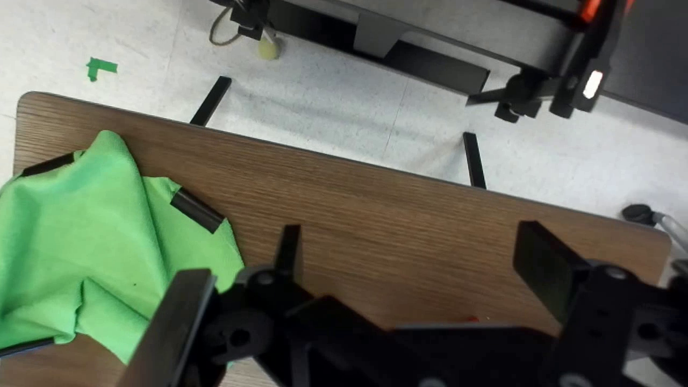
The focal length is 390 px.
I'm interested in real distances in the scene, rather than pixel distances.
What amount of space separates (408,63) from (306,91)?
29.1 centimetres

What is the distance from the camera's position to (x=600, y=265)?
123 mm

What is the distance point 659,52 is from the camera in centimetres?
31.9

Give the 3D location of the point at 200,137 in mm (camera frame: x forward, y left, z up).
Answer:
(364, 134, 53)

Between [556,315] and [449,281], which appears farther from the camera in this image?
[449,281]

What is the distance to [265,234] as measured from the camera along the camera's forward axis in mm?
382

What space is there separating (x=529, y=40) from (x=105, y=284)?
16.93 inches

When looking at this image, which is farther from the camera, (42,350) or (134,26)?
(134,26)

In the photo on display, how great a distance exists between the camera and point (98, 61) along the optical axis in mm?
1118

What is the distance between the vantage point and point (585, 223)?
381 millimetres

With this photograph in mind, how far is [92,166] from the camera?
1.117ft

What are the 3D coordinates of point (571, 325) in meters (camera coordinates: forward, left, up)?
(0.086, -0.050, -0.029)

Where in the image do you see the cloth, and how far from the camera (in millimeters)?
(81,231), 364 millimeters

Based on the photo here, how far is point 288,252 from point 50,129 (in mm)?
351

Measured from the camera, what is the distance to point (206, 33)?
42.93 inches

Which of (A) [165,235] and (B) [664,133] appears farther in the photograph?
(B) [664,133]

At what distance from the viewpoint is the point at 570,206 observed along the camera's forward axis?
116.5cm

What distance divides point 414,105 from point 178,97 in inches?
26.49
